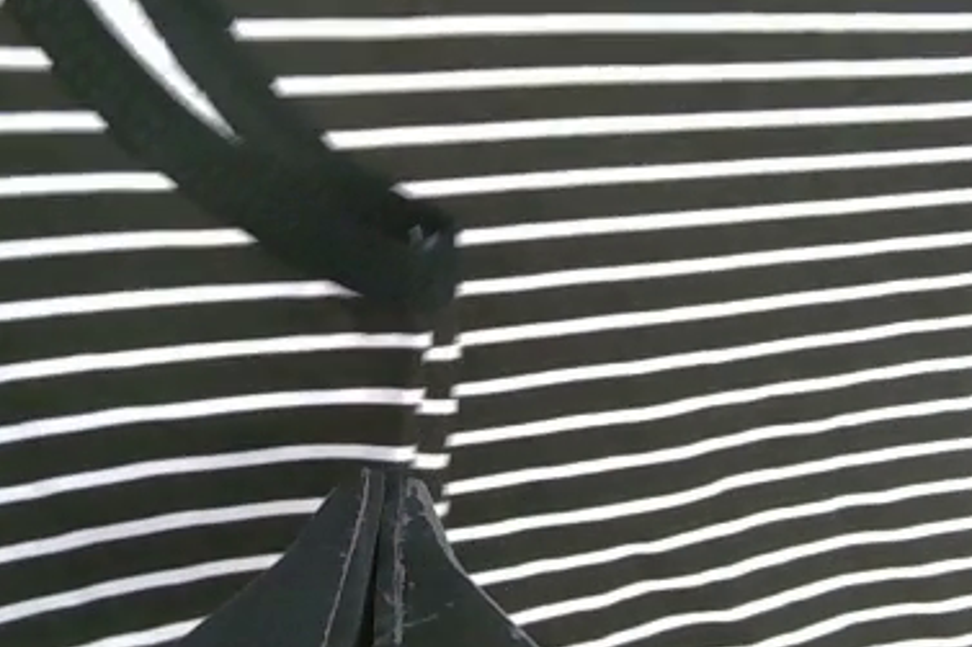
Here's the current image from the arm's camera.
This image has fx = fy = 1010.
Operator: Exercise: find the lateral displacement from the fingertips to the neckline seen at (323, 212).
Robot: 1.2 cm to the left
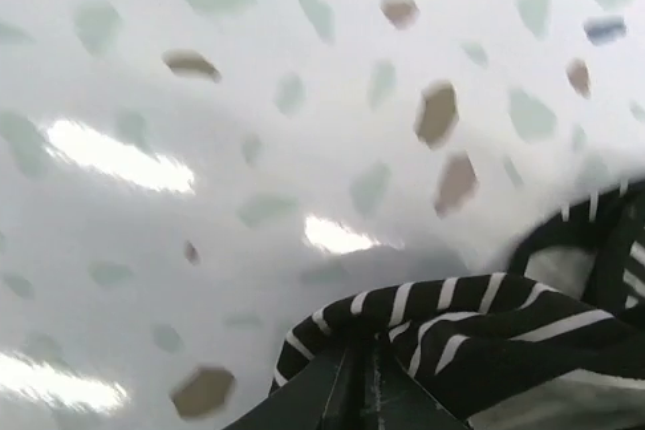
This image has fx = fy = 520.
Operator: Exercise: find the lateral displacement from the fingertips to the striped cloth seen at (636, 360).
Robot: 5.8 cm to the right
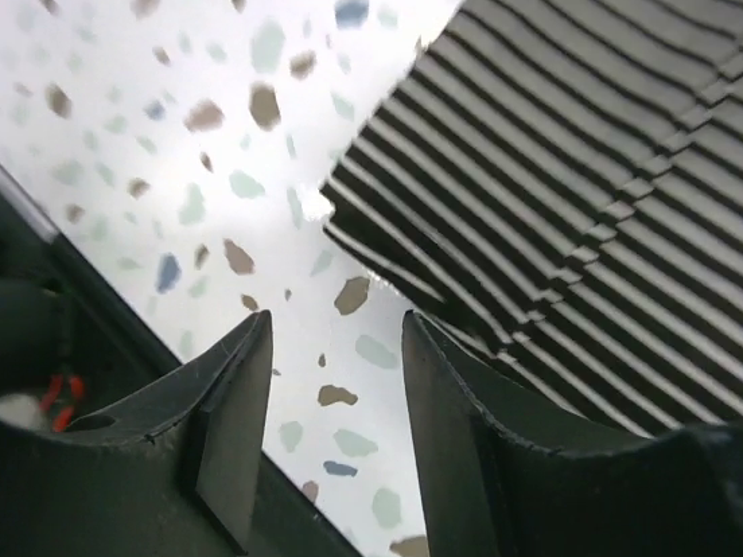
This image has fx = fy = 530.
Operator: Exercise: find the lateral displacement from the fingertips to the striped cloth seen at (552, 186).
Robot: 8.3 cm to the right
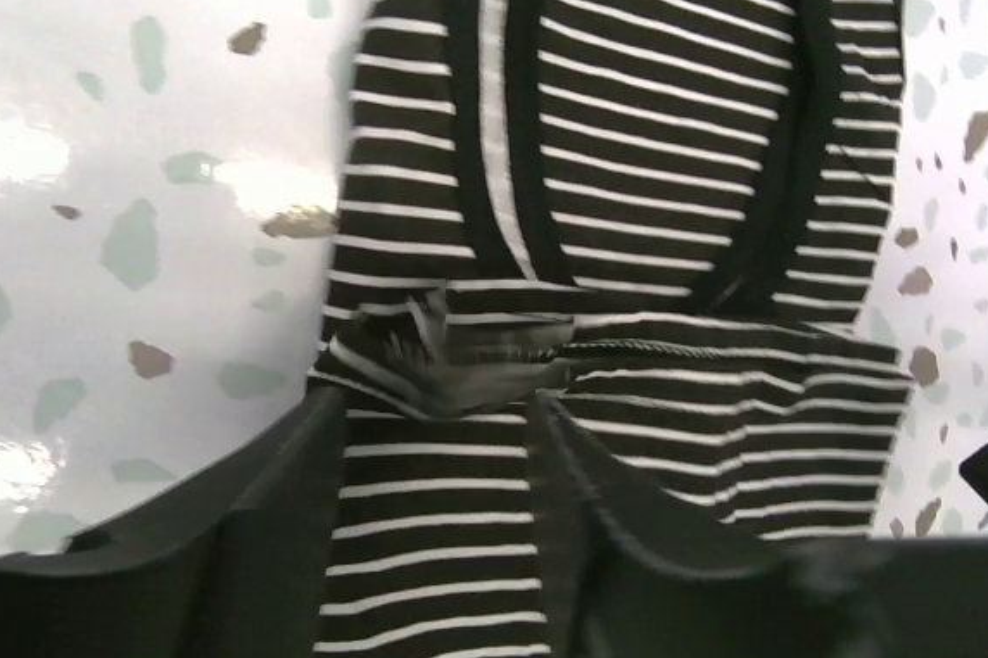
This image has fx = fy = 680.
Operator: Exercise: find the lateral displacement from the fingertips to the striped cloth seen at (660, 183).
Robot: 7.2 cm to the right
